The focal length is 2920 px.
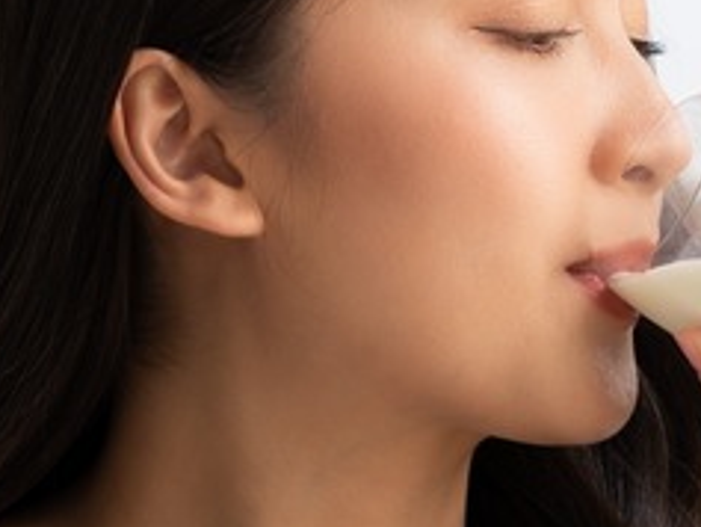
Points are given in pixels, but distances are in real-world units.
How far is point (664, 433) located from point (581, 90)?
291 mm

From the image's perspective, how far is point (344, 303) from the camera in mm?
1208

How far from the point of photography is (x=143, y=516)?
4.28ft

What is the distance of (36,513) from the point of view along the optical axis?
1.34 m

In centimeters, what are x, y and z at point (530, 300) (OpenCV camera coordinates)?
(7, 1, 117)

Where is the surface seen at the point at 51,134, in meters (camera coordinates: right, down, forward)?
(-0.13, -0.05, 1.24)

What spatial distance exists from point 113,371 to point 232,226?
0.12 meters

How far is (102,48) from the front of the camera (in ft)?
4.00

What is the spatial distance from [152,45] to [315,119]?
0.26 feet

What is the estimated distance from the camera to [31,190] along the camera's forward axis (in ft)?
4.09

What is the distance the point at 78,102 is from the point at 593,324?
0.78 ft

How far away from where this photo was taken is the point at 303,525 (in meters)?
1.29

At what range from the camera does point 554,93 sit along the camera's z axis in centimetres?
117

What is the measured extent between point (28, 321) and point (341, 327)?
148 mm

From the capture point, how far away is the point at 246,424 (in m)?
1.28

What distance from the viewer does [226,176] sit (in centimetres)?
123

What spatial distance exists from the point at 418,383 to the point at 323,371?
0.19 ft

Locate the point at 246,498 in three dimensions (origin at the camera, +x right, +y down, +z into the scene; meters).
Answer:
(-0.05, 0.10, 1.29)
